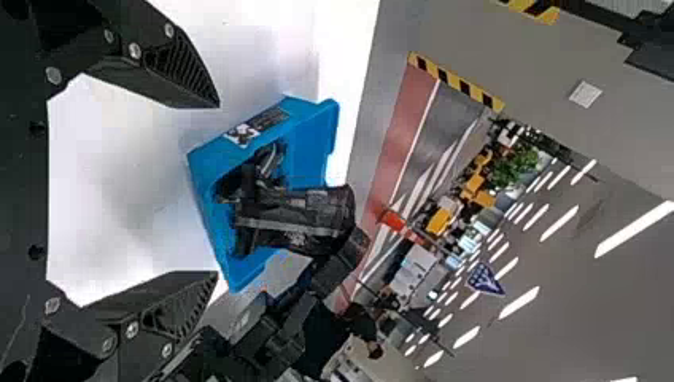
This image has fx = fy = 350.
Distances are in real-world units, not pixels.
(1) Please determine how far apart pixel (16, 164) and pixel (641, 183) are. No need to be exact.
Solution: Just about 2.8 meters.
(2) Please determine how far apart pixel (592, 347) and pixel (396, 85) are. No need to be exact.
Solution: Just about 3.0 meters.
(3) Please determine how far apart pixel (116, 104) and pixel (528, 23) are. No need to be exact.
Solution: Just about 2.3 meters.
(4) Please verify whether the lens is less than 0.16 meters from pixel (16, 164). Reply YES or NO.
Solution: YES
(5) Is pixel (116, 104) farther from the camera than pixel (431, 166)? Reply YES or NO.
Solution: NO
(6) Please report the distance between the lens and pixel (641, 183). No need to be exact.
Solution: 2.1 meters or so.
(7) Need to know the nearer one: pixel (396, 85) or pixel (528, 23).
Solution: Pixel (528, 23) is closer to the camera.
